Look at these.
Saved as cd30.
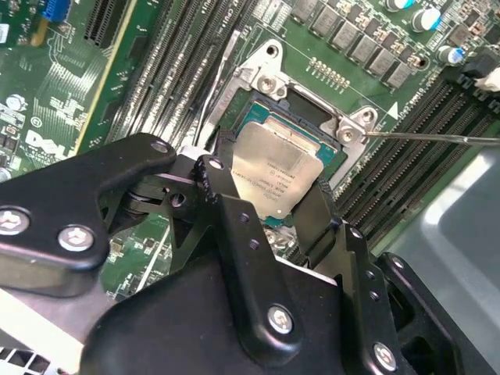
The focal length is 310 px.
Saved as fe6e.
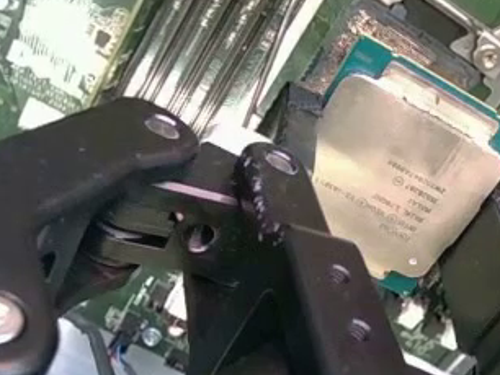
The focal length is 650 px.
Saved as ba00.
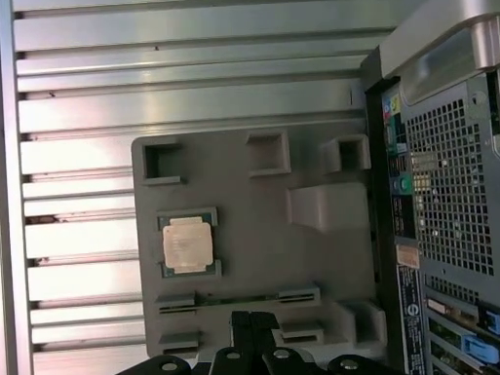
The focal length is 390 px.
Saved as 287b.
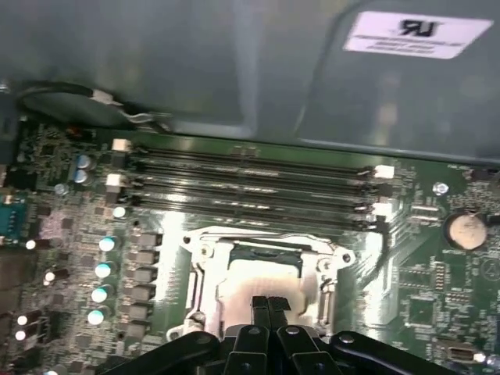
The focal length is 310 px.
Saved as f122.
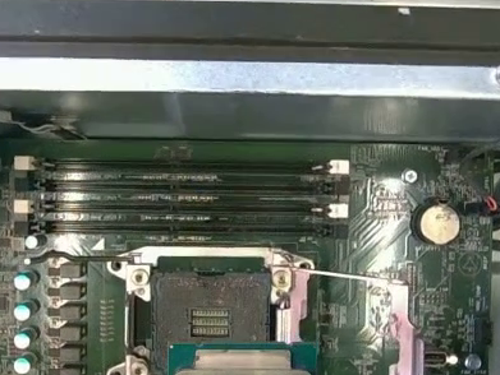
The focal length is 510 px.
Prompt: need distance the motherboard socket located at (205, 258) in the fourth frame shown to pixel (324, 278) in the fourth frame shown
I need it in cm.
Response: I'd say 6.9 centimeters.

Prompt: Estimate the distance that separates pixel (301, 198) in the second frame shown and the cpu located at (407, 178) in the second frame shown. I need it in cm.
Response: roughly 4.4 centimeters

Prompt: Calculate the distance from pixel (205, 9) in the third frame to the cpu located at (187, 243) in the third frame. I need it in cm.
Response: About 22.5 centimeters apart.

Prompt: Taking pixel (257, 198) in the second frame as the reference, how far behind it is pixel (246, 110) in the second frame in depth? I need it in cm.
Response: About 12.7 centimeters.

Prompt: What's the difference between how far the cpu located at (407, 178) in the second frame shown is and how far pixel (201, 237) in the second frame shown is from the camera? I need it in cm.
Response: The cpu located at (407, 178) in the second frame shown sits 3.1 centimeters further back.

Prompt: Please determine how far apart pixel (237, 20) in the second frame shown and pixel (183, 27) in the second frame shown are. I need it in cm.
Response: The distance is about 1.8 centimeters.

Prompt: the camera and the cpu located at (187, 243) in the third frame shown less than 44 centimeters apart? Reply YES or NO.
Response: YES

